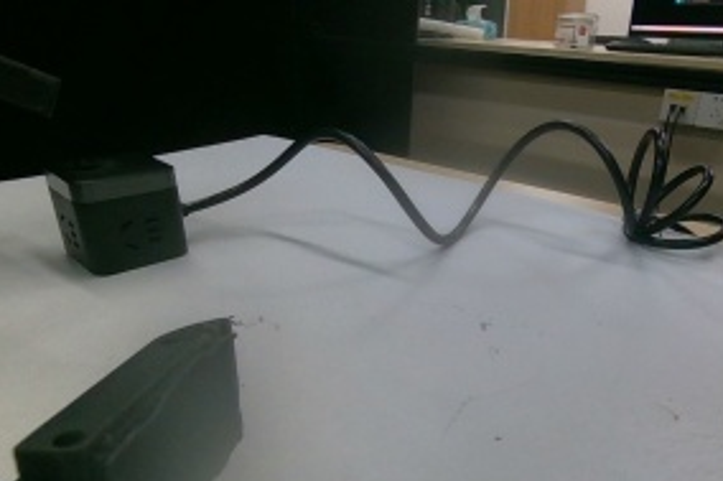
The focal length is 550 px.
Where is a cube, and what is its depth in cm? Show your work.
Pixel: (115, 212)
Opposite edges: (105, 159), (133, 267)
Size in the image = sqrt((133 - 105)^2 + (267 - 159)^2) = 112 px
Real size ≈ 6.7 cm
Depth = focal length * real size / size in the image = 550 * 6.7 / 112 = 32.9 cm
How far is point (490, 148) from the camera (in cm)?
164.5
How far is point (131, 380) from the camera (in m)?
0.071
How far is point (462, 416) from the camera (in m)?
0.228
